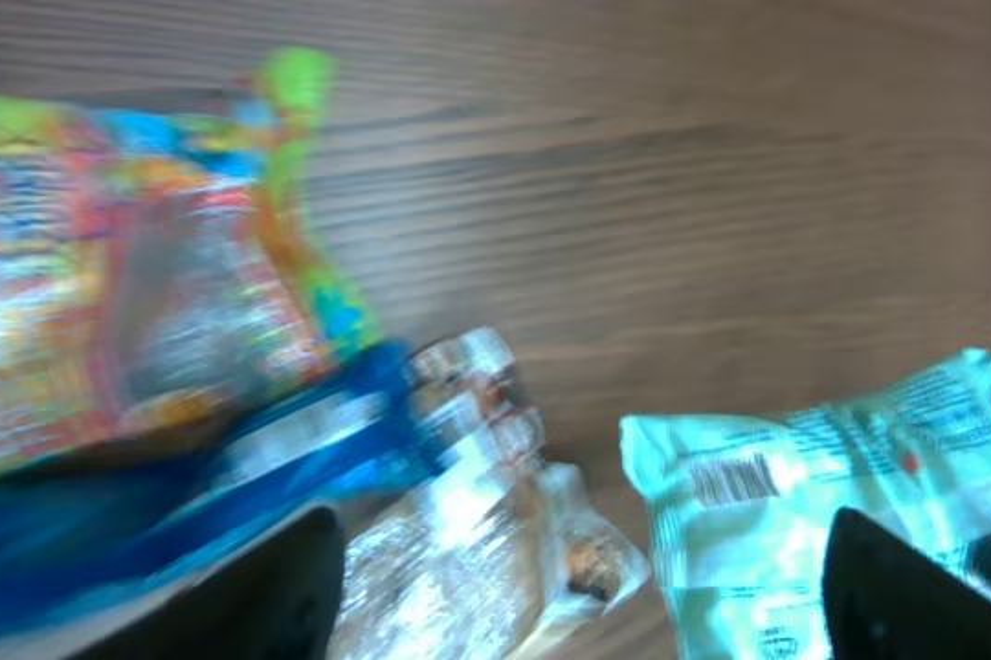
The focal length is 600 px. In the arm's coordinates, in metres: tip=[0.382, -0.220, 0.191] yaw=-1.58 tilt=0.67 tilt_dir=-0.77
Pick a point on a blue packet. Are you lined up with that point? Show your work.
Blue packet: at (373, 459)
Going straight down, the gripper lands at: (381, 421)
Error right in the picture ≈ -0.003 m
Error up in the picture ≈ -0.014 m
Picture right, in the arm's axes = (cos(yaw), sin(yaw)) = (cos(-1.58), sin(-1.58)) = (-0.009, -1.000)
Picture up, in the arm's axes = (-sin(yaw), cos(yaw)) = (1.000, -0.009)
Move = error right × picture right + error up × picture up = -0.003 × (-0.009, -1.000) + (-0.014) × (1.000, -0.009) = (-0.014, 0.003) m
New position = tip + move = (0.382, -0.220) + (-0.014, 0.003) = (0.368, -0.217) m
Length of the move = √((-0.014)² + 0.003²) = 0.014 m
Lined up (within 0.02 m)? 0.014 < 0.02, so yes
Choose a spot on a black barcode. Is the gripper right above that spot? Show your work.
Black barcode: at (731, 479)
Going straight down, the gripper lands at: (381, 421)
Error right in the picture ≈ 0.076 m
Error up in the picture ≈ -0.007 m
Picture right, in the arm's axes = (cos(yaw), sin(yaw)) = (cos(-1.58), sin(-1.58)) = (-0.009, -1.000)
Picture up, in the arm's axes = (-sin(yaw), cos(yaw)) = (1.000, -0.009)
Move = error right × picture right + error up × picture up = 0.076 × (-0.009, -1.000) + (-0.007) × (1.000, -0.009) = (-0.008, -0.076) m
New position = tip + move = (0.382, -0.220) + (-0.008, -0.076) = (0.374, -0.296) m
Length of the move = √((-0.008)² + (-0.076)²) = 0.076 m
Lined up (within 0.02 m)? 0.076 ≥ 0.02, so no
